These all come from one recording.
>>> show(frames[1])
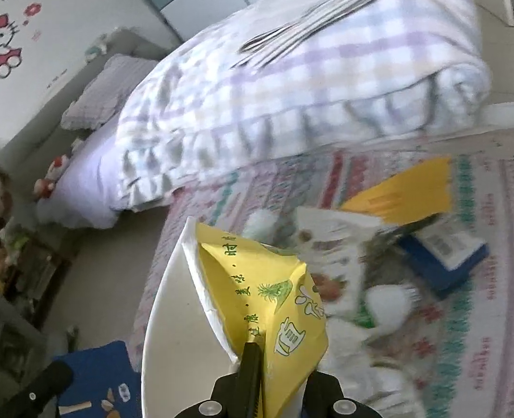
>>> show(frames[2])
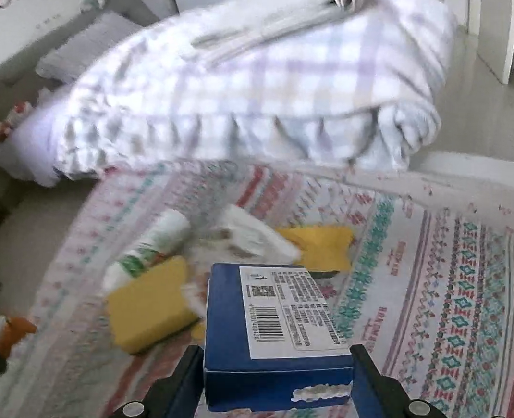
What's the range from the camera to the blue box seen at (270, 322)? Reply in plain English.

Looks like 109mm.

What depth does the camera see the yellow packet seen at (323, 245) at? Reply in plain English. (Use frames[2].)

248mm, roughly.

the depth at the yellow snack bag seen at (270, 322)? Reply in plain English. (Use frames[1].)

Close to 92mm.

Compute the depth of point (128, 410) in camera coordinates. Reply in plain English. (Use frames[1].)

Point (128, 410) sits about 161mm away.

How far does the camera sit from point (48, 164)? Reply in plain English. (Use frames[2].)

It's roughly 832mm from the lens.

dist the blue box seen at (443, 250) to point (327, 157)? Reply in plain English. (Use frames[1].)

Roughly 194mm in a straight line.

